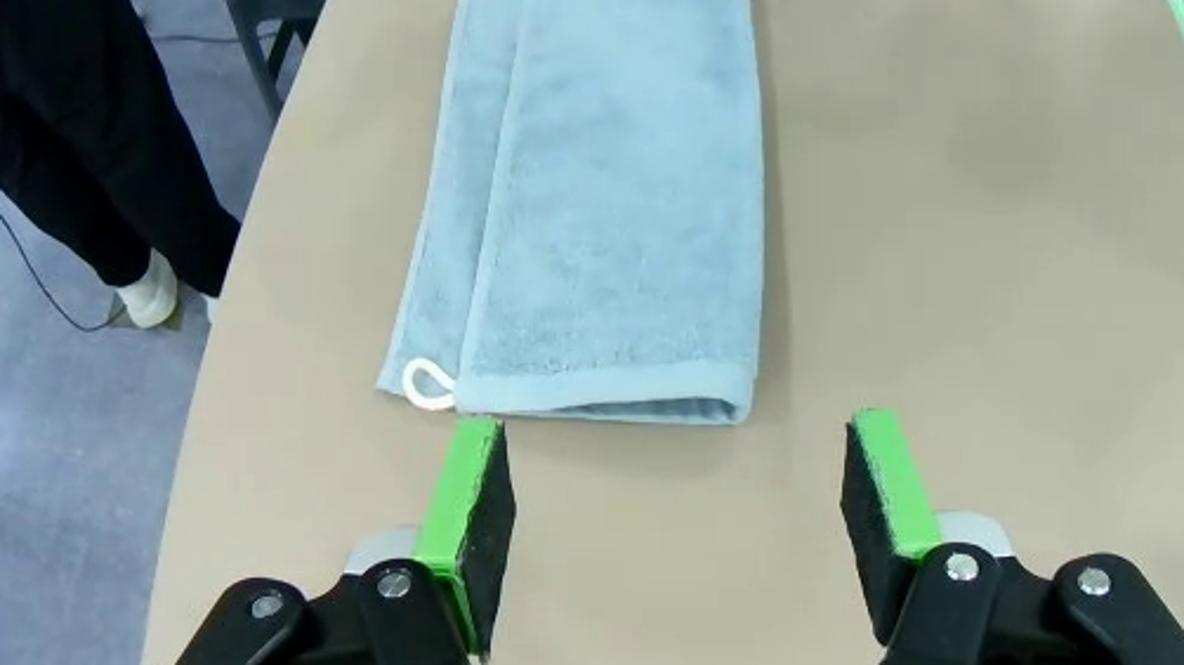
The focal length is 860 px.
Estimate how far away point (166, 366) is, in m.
1.367
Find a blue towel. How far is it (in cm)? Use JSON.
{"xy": [588, 262], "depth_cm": 43.8}
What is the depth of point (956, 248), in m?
0.435
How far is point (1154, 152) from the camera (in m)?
0.464
